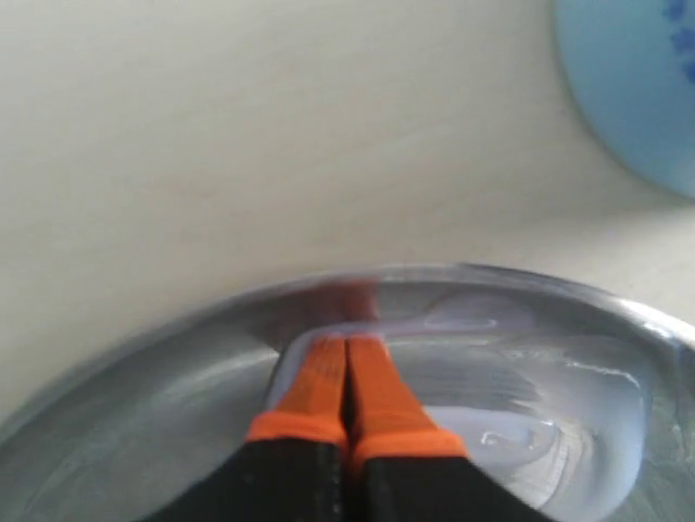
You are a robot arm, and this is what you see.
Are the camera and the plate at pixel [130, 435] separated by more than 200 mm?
no
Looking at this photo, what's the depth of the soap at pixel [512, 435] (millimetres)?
Its depth is about 129 mm.
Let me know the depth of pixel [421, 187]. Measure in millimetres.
The depth is 126 mm.
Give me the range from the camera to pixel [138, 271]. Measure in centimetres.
Somewhere near 12.2 cm.
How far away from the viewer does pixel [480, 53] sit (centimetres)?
12.5 cm or so.
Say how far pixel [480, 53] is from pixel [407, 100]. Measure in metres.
Looks like 0.020 m.
